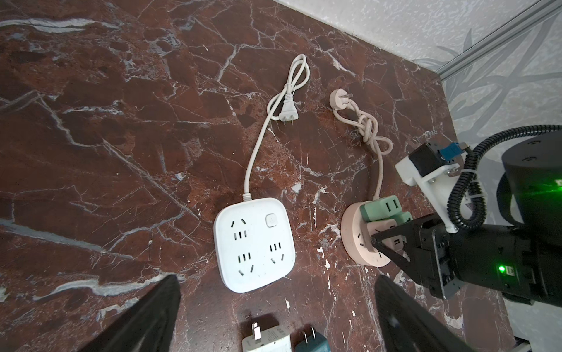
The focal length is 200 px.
The white square power strip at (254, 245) is placed, relative to the plug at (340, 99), to the left in this shot.
the depth move for the white square power strip to reach the plug, relative to the camera, is farther
The way the white square power strip must go, vertically in the frame, to land at the plug is up.
